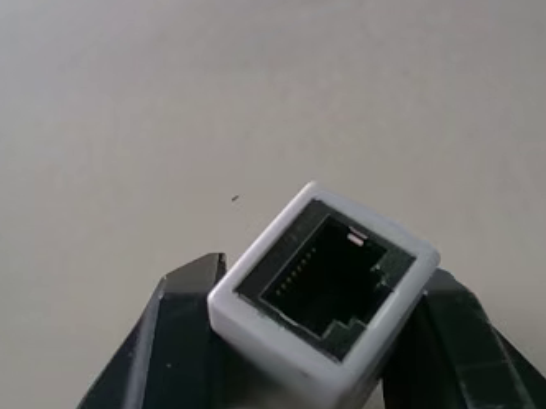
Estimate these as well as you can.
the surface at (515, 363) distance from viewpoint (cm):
7
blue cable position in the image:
Not visible.
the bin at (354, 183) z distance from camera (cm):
Not visible.
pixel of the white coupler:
(319, 322)
